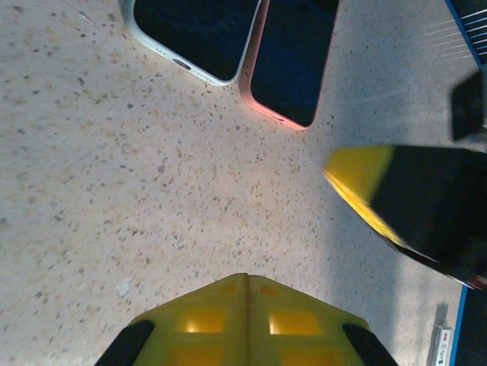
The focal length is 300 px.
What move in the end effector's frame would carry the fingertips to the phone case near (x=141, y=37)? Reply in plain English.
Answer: The fingertips will meet the phone case near (x=141, y=37) after a gripper-frame move of 2.3 inches left, 2.8 inches up and 4.2 inches forward.
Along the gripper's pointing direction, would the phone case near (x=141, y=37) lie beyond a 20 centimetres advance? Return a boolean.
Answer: False
